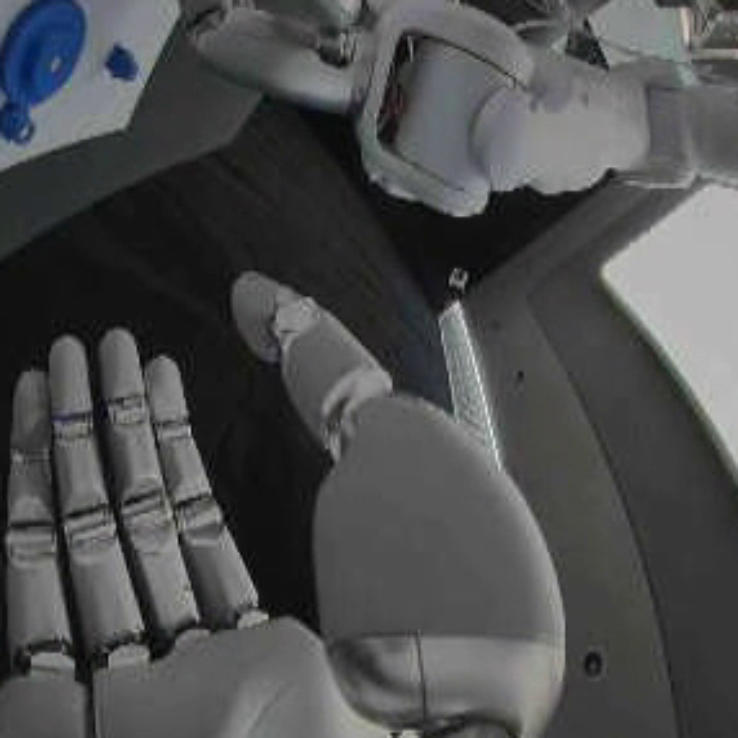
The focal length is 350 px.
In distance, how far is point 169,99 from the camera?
0.319 m

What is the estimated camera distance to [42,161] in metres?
0.184

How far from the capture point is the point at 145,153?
356 mm

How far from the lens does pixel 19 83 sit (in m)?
0.106

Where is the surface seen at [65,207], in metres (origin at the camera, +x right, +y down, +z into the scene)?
(-0.297, -0.149, 0.255)

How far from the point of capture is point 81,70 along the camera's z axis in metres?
0.161

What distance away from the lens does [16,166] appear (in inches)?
6.17

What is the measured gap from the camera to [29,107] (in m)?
0.124

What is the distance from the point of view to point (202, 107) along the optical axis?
412mm

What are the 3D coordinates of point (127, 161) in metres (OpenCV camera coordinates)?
(-0.268, -0.211, 0.324)

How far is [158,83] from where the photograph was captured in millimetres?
278
